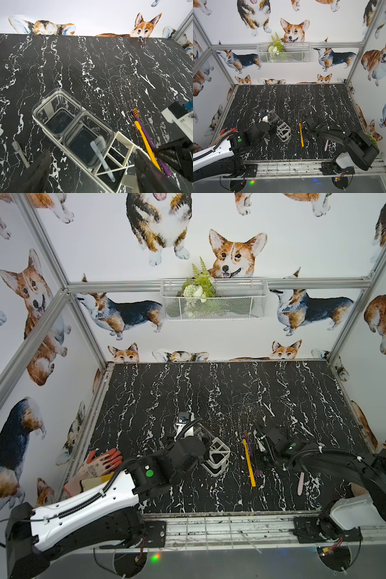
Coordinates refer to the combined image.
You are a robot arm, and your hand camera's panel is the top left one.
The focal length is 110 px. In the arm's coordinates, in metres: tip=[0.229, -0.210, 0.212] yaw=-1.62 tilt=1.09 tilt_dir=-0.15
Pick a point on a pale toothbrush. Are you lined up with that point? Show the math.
Pale toothbrush: at (102, 158)
Spot straight below the gripper: (77, 167)
Error right in the picture ≈ 0.030 m
Error up in the picture ≈ 0.006 m
Picture right, in the arm's axes = (cos(yaw), sin(yaw)) = (cos(-1.62), sin(-1.62)) = (-0.049, -0.999)
Picture up, in the arm's axes = (-sin(yaw), cos(yaw)) = (0.999, -0.049)
Move = error right * picture right + error up * picture up = 0.030 * (-0.049, -0.999) + 0.006 * (0.999, -0.049) = (0.005, -0.030) m
New position = tip + move = (0.229, -0.210) + (0.005, -0.030) = (0.234, -0.240) m
Length of the move = sqrt(0.005^2 + (-0.030)^2) = 0.030 m
Lined up (within 0.02 m)? 0.030 >= 0.02, so no
